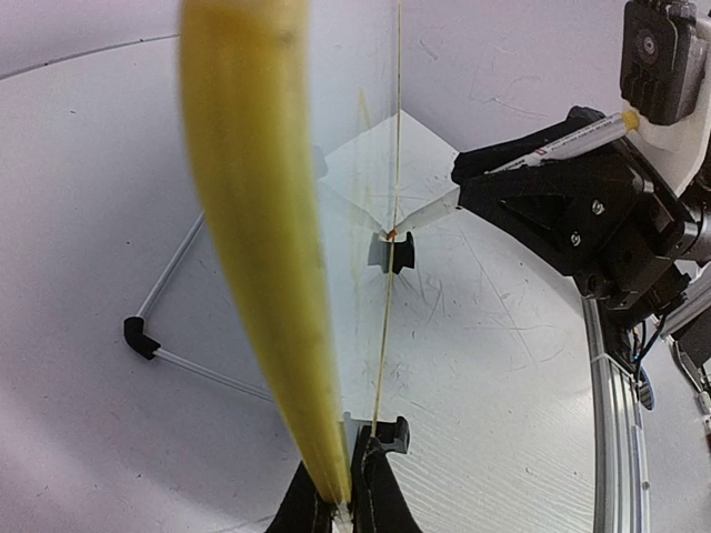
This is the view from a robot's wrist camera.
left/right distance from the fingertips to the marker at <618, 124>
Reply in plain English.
It's 4.6in right.

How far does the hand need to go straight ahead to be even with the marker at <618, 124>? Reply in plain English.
The marker at <618, 124>: 3.1in.

